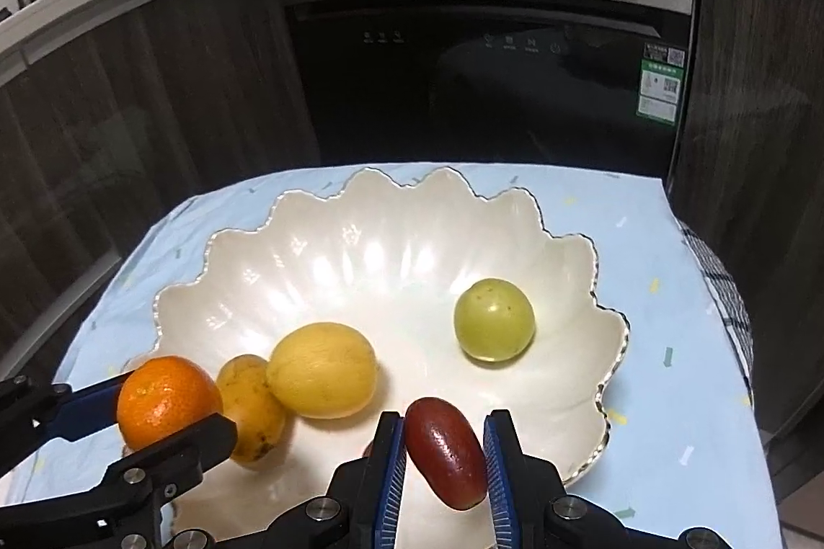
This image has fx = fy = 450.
I'm curious, which is larger in real life, the dark red oblong fruit @ [442, 447] or the green fruit @ [494, 323]?
The green fruit.
In terms of the image's left and right, which way does the smaller orange @ [166, 395] go to reach the green fruit @ [494, 323]?
Right.
Getting the brown-yellow fruit @ [258, 414] to the dark red oblong fruit @ [442, 447] means moving it which way on screen, right or left?
Right.
